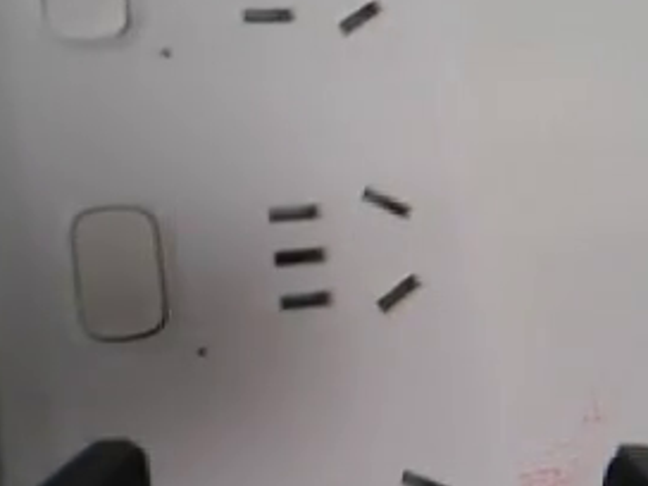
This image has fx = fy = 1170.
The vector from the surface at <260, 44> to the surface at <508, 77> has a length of 6.5 cm.
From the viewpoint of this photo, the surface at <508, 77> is 21.4 cm away.
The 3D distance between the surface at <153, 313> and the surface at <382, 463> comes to 3.8 cm.
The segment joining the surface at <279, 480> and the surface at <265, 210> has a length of 3.7 cm.
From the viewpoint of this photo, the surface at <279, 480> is 15.9 cm away.
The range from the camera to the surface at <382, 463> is 16.3 cm.
